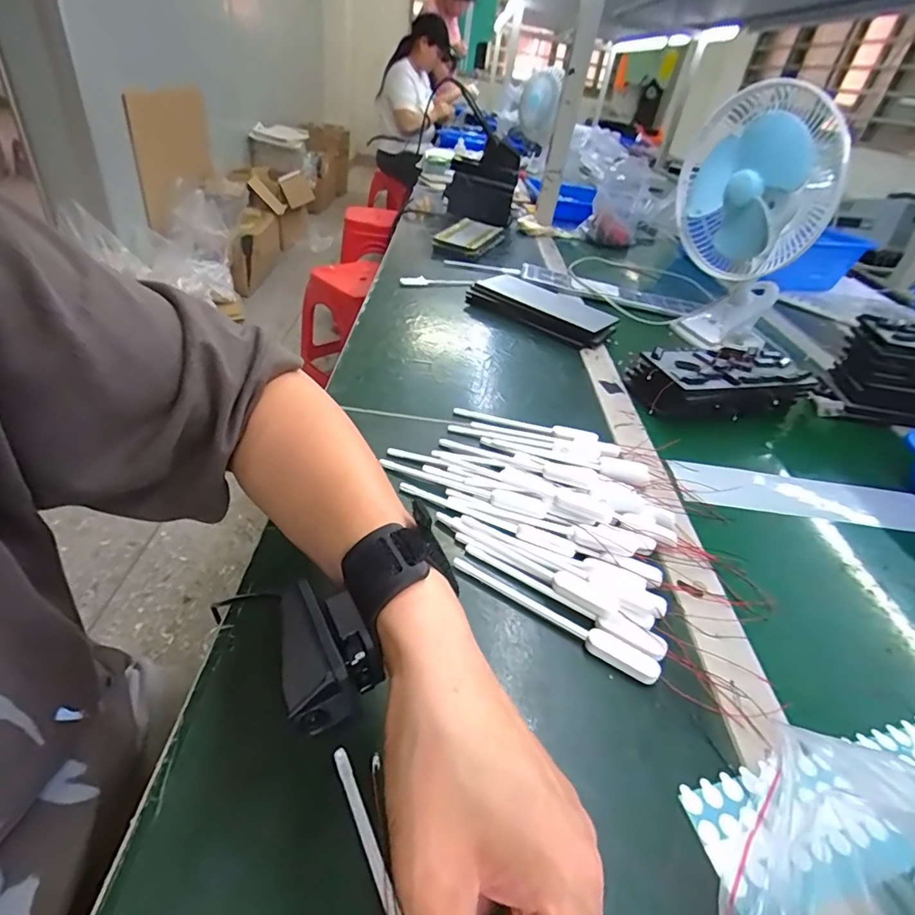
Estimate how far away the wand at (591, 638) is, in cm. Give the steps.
Edges: (454, 560), (658, 678)
Actual size ≈ 15.6 cm
Apparent size = √((658 - 454)² + (678 - 560)²) = 236 px
Focal length ≈ 500 px
Distance from the camera = focal length · actual size / apparent size = 500 · 15.6 / 236 = 33.1 cm
